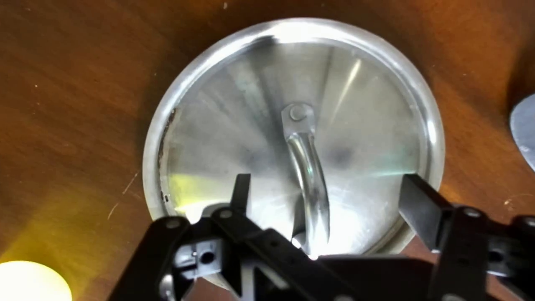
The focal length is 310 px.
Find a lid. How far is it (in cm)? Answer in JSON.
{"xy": [314, 63], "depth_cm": 17.4}
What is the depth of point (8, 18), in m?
0.157
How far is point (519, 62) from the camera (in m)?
0.193
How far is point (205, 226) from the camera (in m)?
0.117
